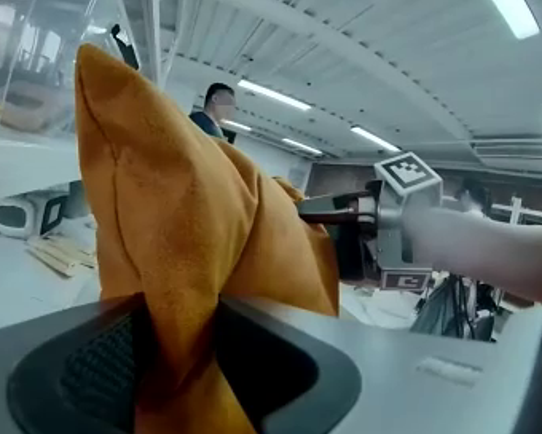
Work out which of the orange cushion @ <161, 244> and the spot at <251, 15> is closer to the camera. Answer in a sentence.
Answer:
Comparing the orange cushion @ <161, 244> with the spot at <251, 15>, the nearer to the camera is the orange cushion @ <161, 244>.
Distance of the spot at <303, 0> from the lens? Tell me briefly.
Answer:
The scene depth at the spot at <303, 0> is 1.90m.
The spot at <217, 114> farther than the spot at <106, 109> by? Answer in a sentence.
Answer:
Behind the spot at <106, 109>, at a greater camera distance, sits the spot at <217, 114>, by 1.65m.
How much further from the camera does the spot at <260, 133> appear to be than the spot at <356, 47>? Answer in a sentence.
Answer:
In this image, the spot at <260, 133> is behind the spot at <356, 47> by roughly 2.54m.
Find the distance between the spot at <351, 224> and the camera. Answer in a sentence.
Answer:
The distance from the camera to the spot at <351, 224> is 0.33m.
